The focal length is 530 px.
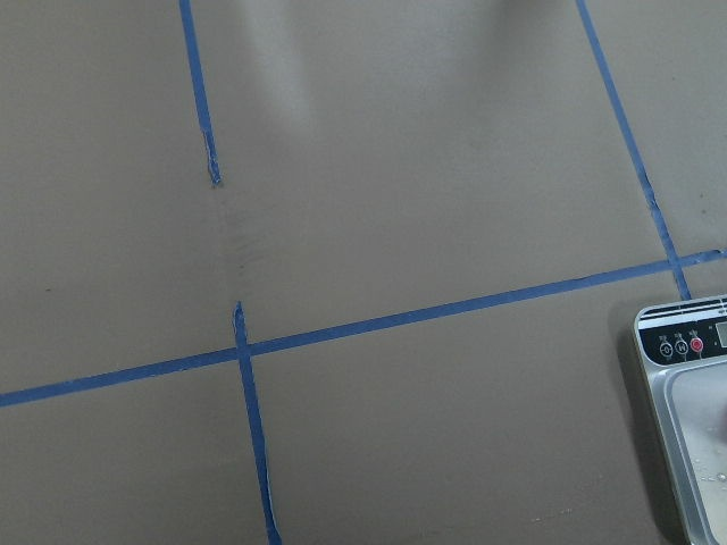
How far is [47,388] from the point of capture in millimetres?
413

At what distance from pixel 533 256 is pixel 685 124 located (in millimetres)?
222

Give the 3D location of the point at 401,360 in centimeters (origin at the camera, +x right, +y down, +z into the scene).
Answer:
(3.2, 7.2, 44.7)

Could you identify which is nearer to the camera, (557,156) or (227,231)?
(227,231)

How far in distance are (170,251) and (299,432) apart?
186 mm

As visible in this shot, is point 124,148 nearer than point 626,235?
Yes

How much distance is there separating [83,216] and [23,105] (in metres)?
0.120

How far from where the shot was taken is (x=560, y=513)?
17.00 inches

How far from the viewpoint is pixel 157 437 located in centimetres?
41.4

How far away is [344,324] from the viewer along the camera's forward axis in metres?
0.450

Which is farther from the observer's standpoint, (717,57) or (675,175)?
(717,57)

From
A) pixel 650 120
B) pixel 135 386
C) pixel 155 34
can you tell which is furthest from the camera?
pixel 650 120

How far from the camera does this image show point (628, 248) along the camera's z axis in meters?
0.493

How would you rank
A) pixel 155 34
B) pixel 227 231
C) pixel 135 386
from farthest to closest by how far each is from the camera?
pixel 155 34
pixel 227 231
pixel 135 386

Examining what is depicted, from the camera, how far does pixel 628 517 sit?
1.432ft

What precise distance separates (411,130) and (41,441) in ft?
1.330

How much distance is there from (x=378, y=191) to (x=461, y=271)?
10.4 centimetres

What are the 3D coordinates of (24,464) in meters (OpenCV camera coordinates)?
(-0.258, 0.144, 0.399)

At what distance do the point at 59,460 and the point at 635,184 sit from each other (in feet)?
1.823

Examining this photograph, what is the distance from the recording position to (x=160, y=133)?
0.471 meters

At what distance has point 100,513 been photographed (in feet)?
1.303

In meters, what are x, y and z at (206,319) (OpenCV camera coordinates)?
(-0.131, 0.037, 0.438)

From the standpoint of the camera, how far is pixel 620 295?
1.579ft
